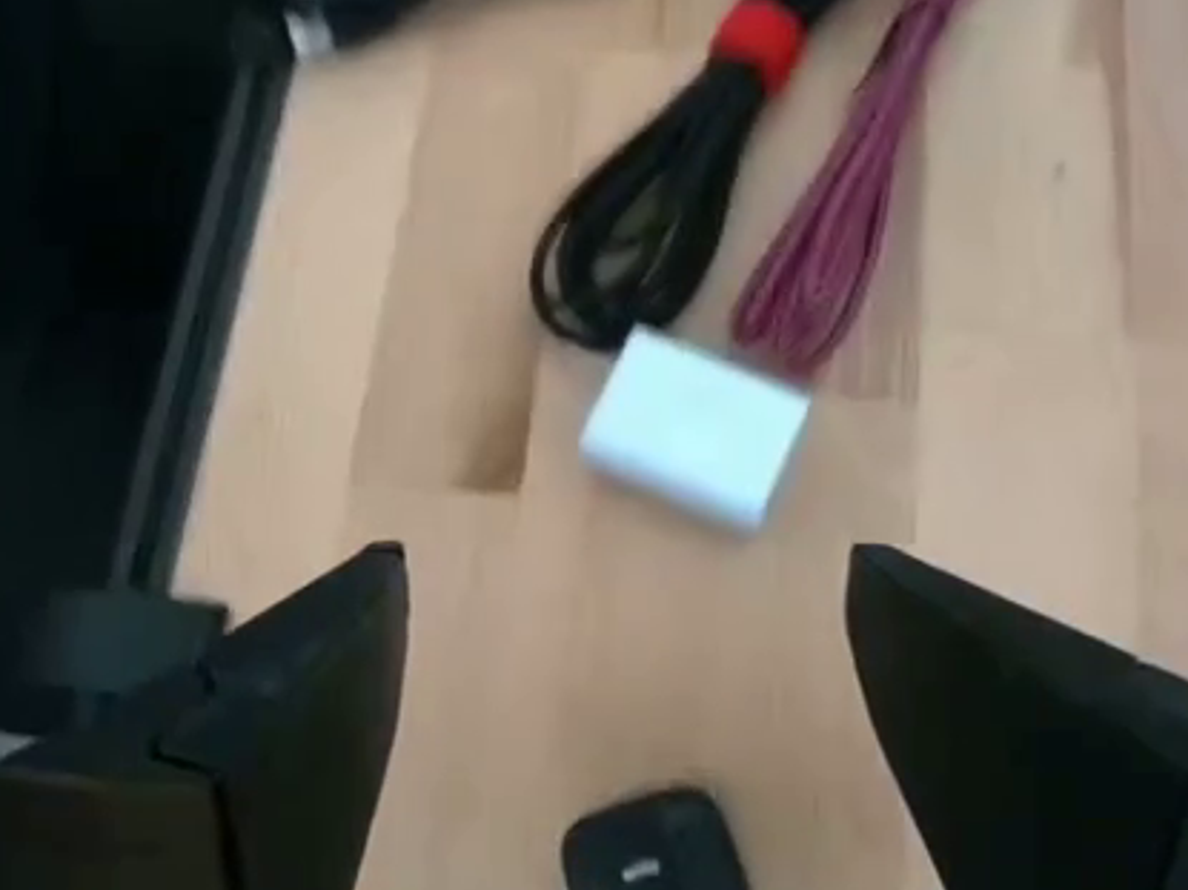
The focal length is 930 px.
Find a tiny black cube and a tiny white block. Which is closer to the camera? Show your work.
Tiny black cube: pixel (651, 862), depth: about 17.6 cm
Tiny white block: pixel (697, 430), depth: about 20.5 cm
Depths: 17.6 < 20.5
Closer to the camera: tiny black cube
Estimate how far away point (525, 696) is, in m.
0.217
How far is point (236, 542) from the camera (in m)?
0.241
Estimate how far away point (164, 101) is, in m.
0.284
